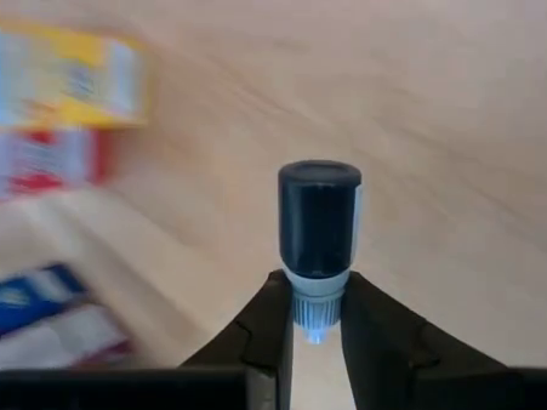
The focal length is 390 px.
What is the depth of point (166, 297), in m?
0.252
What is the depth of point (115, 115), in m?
0.203
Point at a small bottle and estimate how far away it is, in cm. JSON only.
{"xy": [319, 183], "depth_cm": 8.4}
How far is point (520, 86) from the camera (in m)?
0.115
